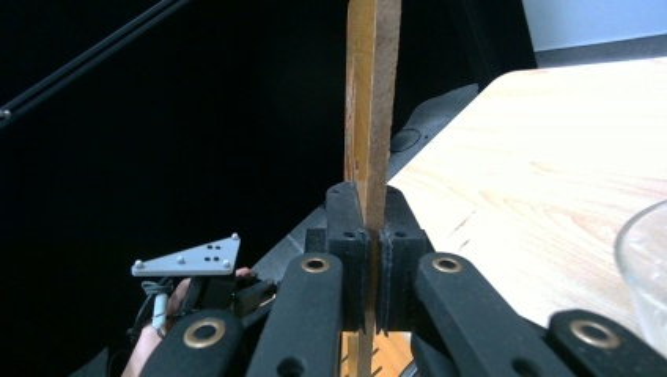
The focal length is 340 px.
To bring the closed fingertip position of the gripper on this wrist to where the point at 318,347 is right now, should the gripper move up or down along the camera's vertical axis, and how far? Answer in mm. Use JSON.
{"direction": "down", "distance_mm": 17}

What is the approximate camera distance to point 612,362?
4.9 cm

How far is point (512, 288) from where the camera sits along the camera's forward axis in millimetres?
264

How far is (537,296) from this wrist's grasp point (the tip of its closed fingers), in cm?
21.0

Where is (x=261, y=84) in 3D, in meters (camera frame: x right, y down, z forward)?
(-0.245, -0.364, 1.190)

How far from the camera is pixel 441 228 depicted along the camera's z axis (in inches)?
13.92

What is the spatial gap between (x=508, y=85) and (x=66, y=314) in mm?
1350

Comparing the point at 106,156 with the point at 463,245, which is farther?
the point at 106,156

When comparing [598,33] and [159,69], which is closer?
[159,69]

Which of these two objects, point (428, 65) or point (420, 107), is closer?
point (428, 65)

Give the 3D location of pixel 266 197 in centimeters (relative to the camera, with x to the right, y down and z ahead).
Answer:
(-25.2, 3.4, 131.7)

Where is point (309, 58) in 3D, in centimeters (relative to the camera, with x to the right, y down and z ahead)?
(-8.5, -47.6, 125.3)

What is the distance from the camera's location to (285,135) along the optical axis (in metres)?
1.283

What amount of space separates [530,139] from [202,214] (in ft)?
3.535

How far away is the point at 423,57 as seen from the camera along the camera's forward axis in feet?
4.898

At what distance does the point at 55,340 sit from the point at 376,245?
1401 mm

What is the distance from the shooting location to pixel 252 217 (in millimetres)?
1308

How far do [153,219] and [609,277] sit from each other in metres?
1.186

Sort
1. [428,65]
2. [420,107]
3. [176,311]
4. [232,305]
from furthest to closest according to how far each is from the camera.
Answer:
[420,107] > [428,65] > [232,305] > [176,311]

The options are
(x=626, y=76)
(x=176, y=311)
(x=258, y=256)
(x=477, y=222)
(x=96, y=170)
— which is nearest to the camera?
(x=176, y=311)

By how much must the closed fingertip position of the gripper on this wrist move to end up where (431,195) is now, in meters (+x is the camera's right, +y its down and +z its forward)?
(0.108, 0.002, 0.288)

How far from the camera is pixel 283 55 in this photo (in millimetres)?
1204

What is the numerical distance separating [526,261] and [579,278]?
38 mm

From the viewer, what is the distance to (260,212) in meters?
1.319

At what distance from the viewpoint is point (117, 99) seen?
987 mm

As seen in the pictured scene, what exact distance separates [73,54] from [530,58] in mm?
1541

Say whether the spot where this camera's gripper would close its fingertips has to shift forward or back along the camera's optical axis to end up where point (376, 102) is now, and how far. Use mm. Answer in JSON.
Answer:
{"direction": "back", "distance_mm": 42}
